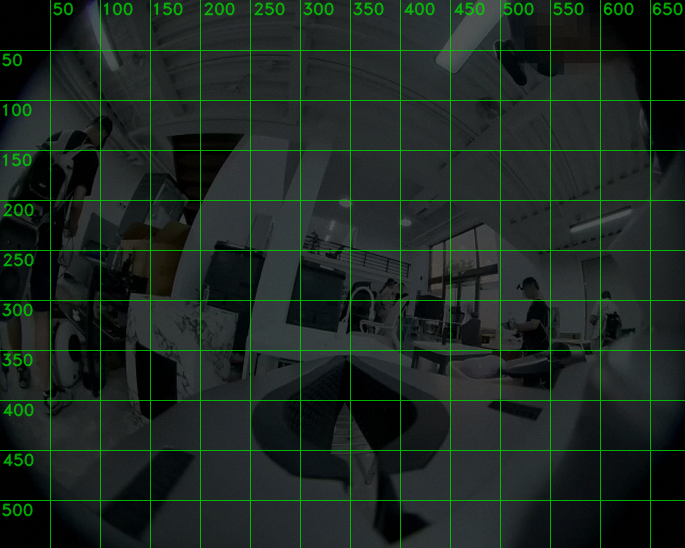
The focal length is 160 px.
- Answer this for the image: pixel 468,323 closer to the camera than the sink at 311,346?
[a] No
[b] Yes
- [a] No
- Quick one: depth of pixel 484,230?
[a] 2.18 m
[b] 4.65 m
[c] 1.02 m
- [b] 4.65 m
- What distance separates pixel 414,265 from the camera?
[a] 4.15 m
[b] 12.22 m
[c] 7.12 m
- [c] 7.12 m
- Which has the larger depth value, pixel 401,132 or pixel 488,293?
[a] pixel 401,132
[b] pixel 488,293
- [b] pixel 488,293
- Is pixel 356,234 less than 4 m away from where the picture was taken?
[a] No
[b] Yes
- [a] No
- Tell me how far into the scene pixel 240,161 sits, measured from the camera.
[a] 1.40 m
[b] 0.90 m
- [a] 1.40 m
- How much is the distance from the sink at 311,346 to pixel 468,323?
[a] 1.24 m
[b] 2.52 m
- [b] 2.52 m
